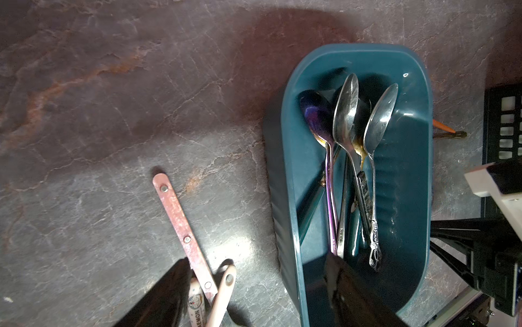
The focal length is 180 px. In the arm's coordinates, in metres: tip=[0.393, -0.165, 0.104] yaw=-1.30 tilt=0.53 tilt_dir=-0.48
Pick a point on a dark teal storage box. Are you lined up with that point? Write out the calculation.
Dark teal storage box: at (383, 65)
Going straight down, the gripper lands at: (225, 209)
Error right in the image ≈ 0.136 m
Error up in the image ≈ 0.125 m
Image right, in the arm's axes = (cos(yaw), sin(yaw)) = (cos(-1.30), sin(-1.30)) = (0.267, -0.964)
Image up, in the arm's axes = (-sin(yaw), cos(yaw)) = (0.964, 0.267)
Move = error right × image right + error up × image up = 0.136 × (0.267, -0.964) + 0.125 × (0.964, 0.267) = (0.157, -0.098) m
Target = tip + move = (0.393, -0.165) + (0.157, -0.098) = (0.550, -0.263) m
Length of the move = √(0.157² + (-0.098)²) = 0.185 m
Lined up (within 0.02 m)? 0.185 ≥ 0.02, so no
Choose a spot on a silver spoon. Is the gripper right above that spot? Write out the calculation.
Silver spoon: at (345, 112)
Going straight down, the gripper lands at: (225, 209)
Error right in the image ≈ 0.108 m
Error up in the image ≈ 0.085 m
Image right, in the arm's axes = (cos(yaw), sin(yaw)) = (cos(-1.30), sin(-1.30)) = (0.267, -0.964)
Image up, in the arm's axes = (-sin(yaw), cos(yaw)) = (0.964, 0.267)
Move = error right × image right + error up × image up = 0.108 × (0.267, -0.964) + 0.085 × (0.964, 0.267) = (0.111, -0.081) m
Target = tip + move = (0.393, -0.165) + (0.111, -0.081) = (0.504, -0.246) m
Length of the move = √(0.111² + (-0.081)²) = 0.137 m
Lined up (within 0.02 m)? 0.137 ≥ 0.02, so no
